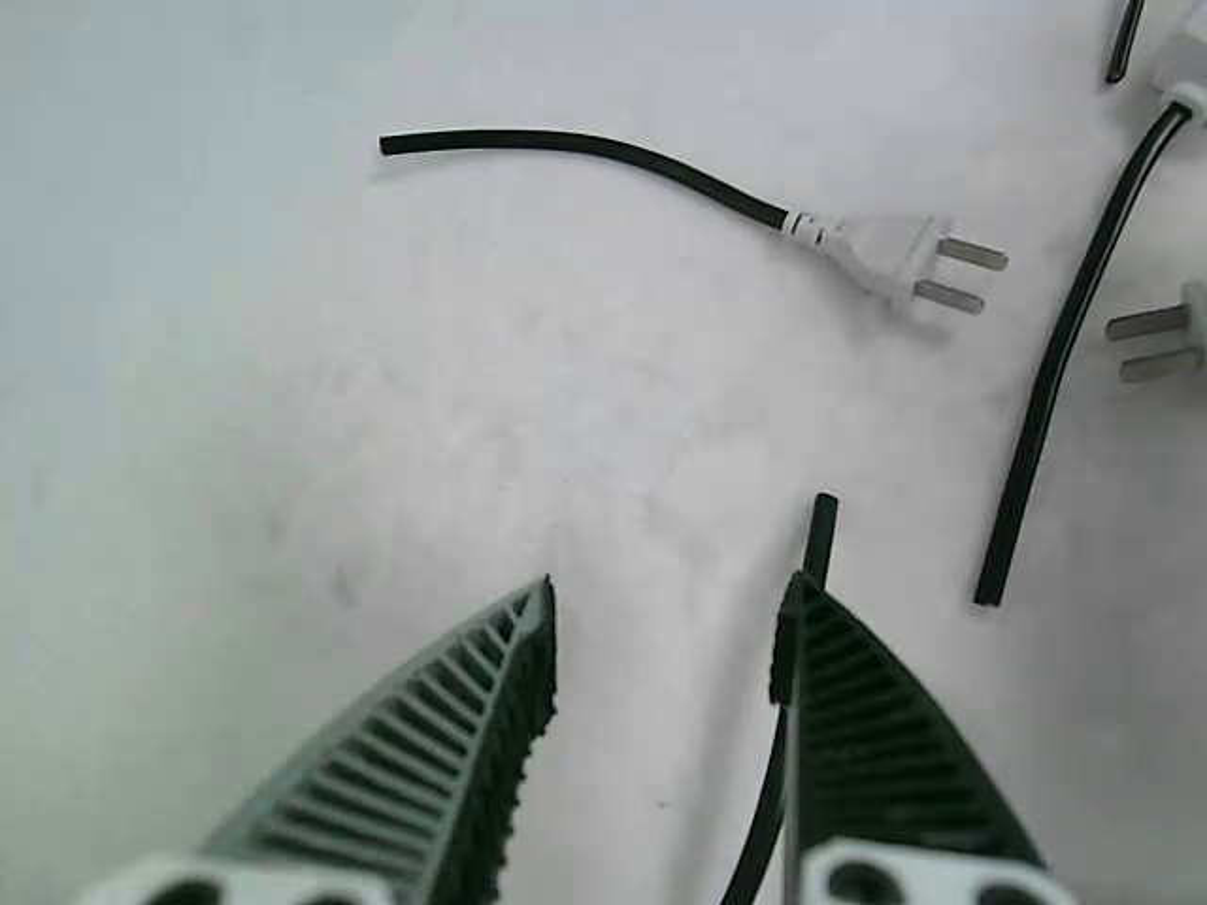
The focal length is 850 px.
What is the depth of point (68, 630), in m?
0.23
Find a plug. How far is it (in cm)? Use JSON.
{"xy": [891, 253], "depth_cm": 20.5}
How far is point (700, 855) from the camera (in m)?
0.17
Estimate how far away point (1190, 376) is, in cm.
18.9
